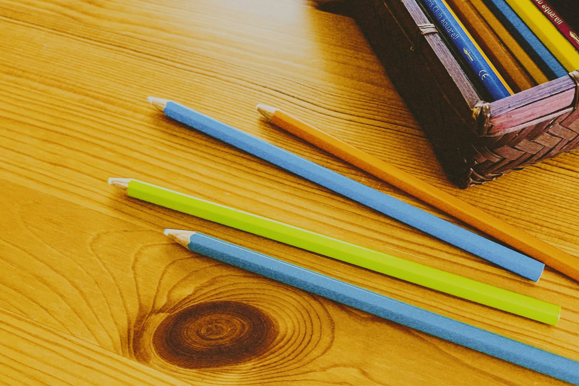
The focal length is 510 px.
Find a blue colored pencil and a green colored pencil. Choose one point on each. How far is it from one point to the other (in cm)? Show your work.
Blue colored pencil: at (356, 190), depth ≈ 18.4 cm
Green colored pencil: at (347, 252), depth ≈ 17.4 cm
Difference in the image plane ≈ 2.1 cm
Depth difference = 18.4 − 17.4 = 1.0 cm
Straight-line distance = √(difference in the image plane² + depth difference²) = √(2.1² + 1.0²) = 2.3 cm
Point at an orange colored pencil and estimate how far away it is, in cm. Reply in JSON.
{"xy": [481, 220], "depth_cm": 17.9}
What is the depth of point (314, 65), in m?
0.215
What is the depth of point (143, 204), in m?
0.187
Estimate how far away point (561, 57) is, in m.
0.177
